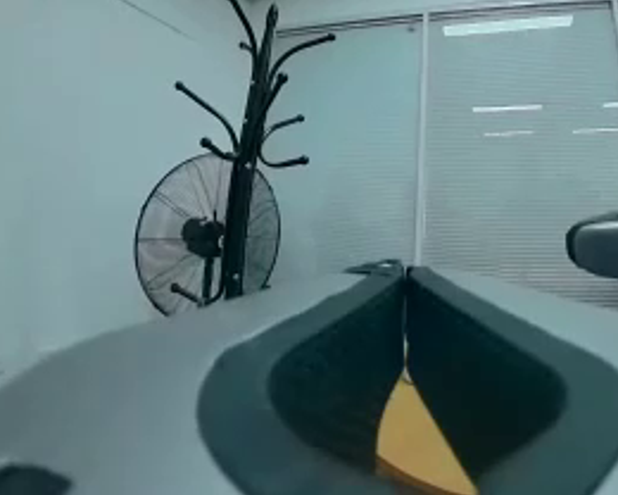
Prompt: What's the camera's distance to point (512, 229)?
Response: 1.59 m

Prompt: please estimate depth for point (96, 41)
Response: 1.53 m

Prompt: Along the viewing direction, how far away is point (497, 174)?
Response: 1.59 m

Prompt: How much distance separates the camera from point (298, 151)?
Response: 2.15 m

